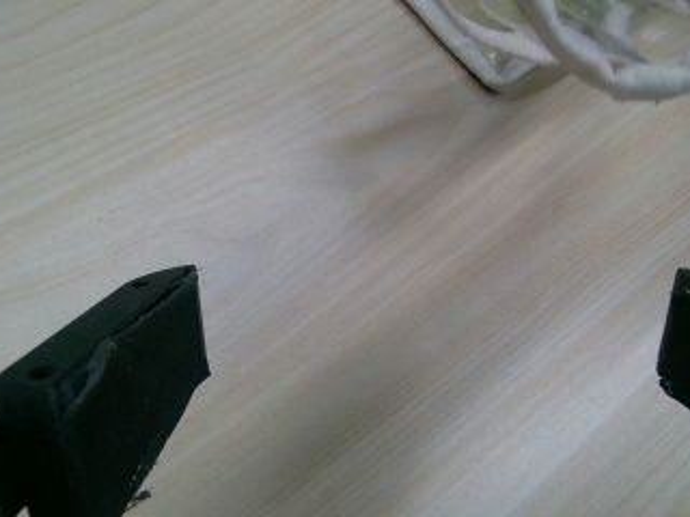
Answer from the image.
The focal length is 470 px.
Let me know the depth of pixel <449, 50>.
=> Approx. 21.4 cm
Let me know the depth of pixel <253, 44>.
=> Approx. 20.9 cm
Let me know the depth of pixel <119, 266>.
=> Approx. 17.5 cm
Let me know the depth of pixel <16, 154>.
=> Approx. 18.8 cm
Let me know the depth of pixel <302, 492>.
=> Approx. 15.5 cm
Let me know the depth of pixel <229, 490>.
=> Approx. 15.4 cm
